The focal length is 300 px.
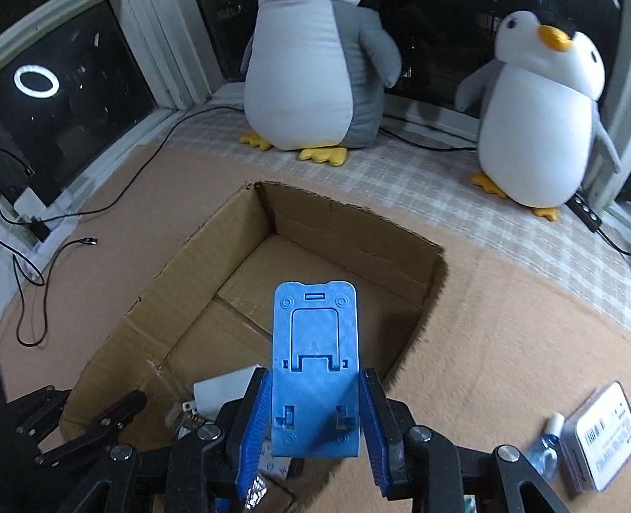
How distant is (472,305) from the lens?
213mm

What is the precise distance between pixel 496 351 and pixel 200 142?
484 millimetres

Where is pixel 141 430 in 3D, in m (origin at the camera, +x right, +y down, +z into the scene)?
(-0.144, 0.136, 0.183)

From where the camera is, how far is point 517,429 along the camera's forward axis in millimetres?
150

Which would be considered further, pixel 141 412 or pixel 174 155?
pixel 174 155

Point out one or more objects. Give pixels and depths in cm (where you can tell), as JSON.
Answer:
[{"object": "small blue bottle", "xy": [547, 441], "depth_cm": 13.0}, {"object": "white charger", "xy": [221, 387], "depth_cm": 16.6}, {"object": "cardboard box", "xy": [177, 293], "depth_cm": 21.5}, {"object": "blue phone stand", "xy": [315, 365], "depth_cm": 11.5}, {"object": "white case", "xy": [601, 438]}]

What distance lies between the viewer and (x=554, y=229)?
0.25 meters

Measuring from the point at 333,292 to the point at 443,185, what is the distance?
233 mm

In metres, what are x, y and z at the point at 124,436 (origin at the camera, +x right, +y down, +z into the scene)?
(-0.164, 0.146, 0.180)

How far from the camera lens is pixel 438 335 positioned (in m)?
0.20

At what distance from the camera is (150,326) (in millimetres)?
201

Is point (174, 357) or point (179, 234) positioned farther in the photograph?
point (179, 234)

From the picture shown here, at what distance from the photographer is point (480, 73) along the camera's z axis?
226 mm

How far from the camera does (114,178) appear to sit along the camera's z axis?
437 millimetres

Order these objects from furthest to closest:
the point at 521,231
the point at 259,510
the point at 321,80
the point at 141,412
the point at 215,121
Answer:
the point at 215,121, the point at 321,80, the point at 521,231, the point at 141,412, the point at 259,510

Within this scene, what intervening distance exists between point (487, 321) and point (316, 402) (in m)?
0.17

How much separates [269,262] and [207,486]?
21.2 centimetres

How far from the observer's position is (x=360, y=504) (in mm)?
142
